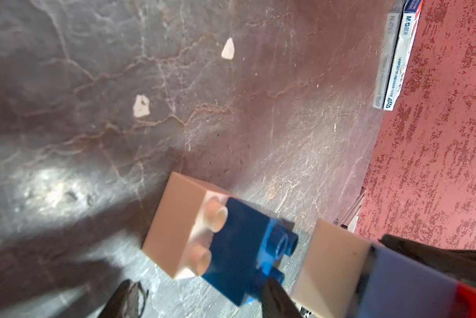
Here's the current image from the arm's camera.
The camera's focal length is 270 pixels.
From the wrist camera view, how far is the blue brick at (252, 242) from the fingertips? Roughly 26 mm.
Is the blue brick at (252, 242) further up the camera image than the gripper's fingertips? Yes.
